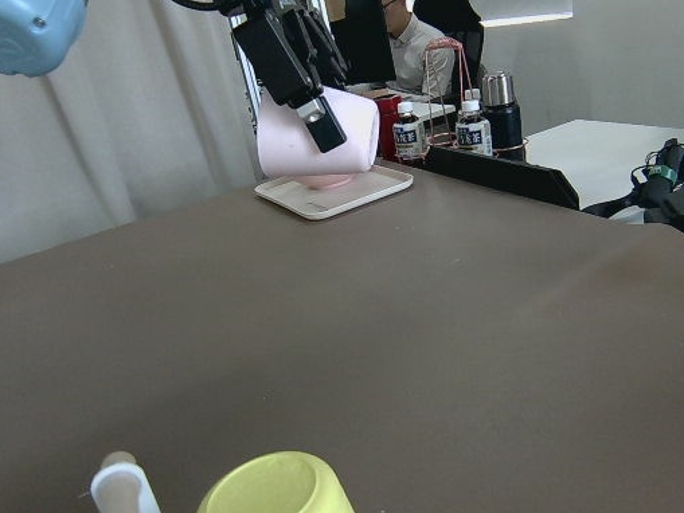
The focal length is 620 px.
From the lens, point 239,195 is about 131 centimetres away.
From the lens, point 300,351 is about 66 centimetres away.
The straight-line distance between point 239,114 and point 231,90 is 7 centimetres.
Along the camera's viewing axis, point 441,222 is 92 centimetres out.
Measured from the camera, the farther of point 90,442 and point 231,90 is point 231,90.
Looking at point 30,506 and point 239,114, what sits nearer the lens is point 30,506.
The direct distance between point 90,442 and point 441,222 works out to 55 centimetres.
